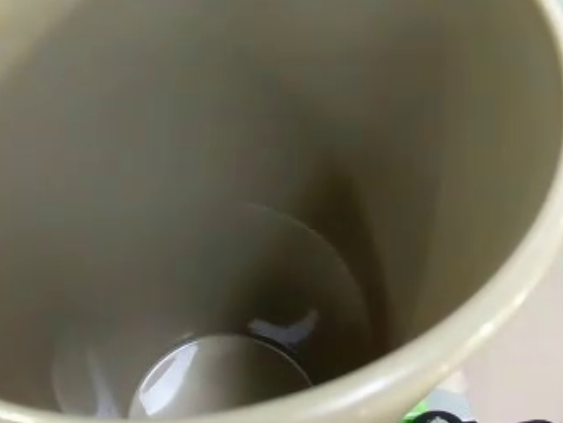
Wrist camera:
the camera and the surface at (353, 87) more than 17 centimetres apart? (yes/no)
No.

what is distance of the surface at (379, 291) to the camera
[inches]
About 5.8 inches.

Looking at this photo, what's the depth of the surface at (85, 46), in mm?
About 117 millimetres.

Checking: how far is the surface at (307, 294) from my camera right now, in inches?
About 6.7 inches.

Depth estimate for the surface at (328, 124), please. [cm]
About 13.4 centimetres.

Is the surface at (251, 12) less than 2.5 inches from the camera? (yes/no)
No.

